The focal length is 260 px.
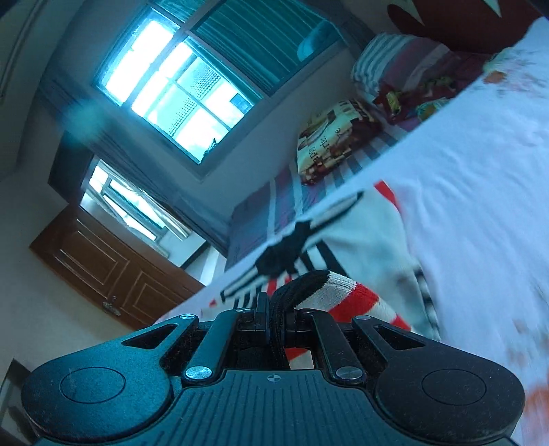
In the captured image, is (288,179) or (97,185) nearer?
(288,179)

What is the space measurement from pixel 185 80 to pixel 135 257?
69.84 inches

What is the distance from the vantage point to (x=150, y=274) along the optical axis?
2.398 meters

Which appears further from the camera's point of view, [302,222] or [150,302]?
[150,302]

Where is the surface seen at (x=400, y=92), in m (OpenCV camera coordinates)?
(0.619, -0.713, 0.997)

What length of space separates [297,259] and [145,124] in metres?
1.921

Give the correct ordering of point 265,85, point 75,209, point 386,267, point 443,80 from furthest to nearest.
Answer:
1. point 75,209
2. point 265,85
3. point 443,80
4. point 386,267

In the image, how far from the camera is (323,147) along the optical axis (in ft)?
3.982

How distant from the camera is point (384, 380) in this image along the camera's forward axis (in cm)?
5.1

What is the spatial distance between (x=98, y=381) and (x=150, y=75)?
7.200 feet

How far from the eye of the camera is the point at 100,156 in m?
1.663

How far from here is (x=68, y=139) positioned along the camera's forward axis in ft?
5.527

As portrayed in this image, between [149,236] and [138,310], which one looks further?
[149,236]

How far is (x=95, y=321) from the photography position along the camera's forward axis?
1.802 m

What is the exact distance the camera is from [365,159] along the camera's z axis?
1.085 meters

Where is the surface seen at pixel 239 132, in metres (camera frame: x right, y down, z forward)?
(-0.269, -0.795, 1.817)

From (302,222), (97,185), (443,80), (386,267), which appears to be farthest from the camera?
(97,185)

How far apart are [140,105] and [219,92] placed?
697 mm

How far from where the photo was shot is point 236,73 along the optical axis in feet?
5.228

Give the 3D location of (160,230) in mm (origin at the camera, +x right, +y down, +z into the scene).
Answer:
(-1941, -116, 4027)

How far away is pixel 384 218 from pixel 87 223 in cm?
270.6

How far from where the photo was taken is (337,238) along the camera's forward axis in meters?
0.431

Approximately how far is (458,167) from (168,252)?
4219 mm
